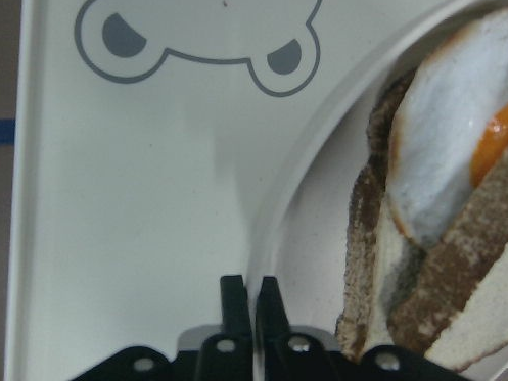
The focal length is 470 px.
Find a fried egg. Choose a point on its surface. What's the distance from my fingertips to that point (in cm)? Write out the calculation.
Where the fingertips would meet: at (247, 307), depth ≈ 16.0 cm
Fried egg: at (469, 97), depth ≈ 15.7 cm
Ahead = object depth - fingertip depth = 15.7 - 16.0 = -0.3 cm
Right of the fingertips ≈ 7.4 cm
Down from the fingertips ≈ -7.1 cm
Distance = √(ahead² + right² + down²) = √((-0.3)² + 7.4² + (-7.1)²) = 10.3 cm
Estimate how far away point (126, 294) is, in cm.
20.7
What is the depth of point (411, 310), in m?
0.17
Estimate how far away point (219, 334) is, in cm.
11.7
